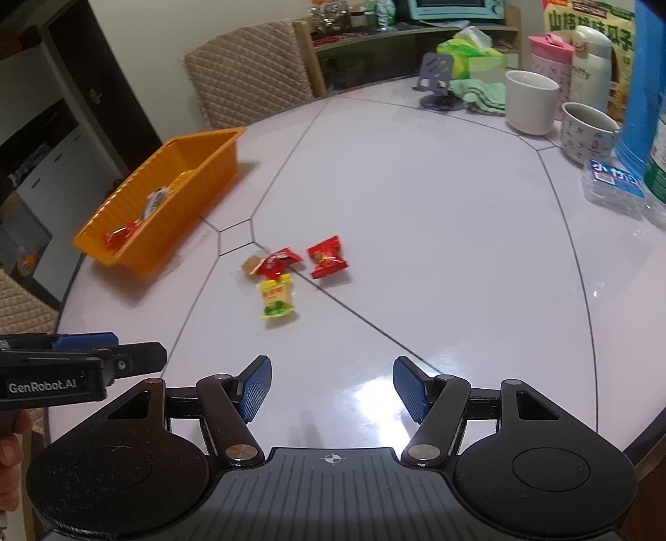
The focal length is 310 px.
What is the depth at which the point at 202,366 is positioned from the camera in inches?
10.45

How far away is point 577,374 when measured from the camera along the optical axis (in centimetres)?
17.8

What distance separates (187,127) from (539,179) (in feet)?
4.819

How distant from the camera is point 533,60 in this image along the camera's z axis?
327 mm

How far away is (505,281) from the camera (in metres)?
0.241

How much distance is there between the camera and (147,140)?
241.0 cm

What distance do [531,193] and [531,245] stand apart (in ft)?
0.282

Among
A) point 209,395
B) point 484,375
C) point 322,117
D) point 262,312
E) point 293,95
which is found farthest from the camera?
point 293,95

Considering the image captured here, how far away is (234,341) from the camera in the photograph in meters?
0.272

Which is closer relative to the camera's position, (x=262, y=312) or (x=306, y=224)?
(x=262, y=312)

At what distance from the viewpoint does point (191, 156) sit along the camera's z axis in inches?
19.07

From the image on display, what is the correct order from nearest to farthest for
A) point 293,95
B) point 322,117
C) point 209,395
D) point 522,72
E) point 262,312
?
point 209,395 → point 262,312 → point 522,72 → point 322,117 → point 293,95

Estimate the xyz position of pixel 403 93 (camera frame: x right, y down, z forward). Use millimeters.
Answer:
(140, -379, 512)

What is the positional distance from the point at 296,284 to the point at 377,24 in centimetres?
108.1

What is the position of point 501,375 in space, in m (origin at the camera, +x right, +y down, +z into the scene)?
(0.124, 0.064, 0.199)

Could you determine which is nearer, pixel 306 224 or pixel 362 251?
pixel 362 251

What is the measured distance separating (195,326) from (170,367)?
50 mm

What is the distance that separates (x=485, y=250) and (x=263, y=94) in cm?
109.6

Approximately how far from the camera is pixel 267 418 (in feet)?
0.734

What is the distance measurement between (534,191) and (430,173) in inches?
5.12

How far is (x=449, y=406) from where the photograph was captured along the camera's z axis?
0.247 ft

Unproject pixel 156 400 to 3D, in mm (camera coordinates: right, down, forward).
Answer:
(-49, 31, 73)

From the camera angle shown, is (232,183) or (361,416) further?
(232,183)
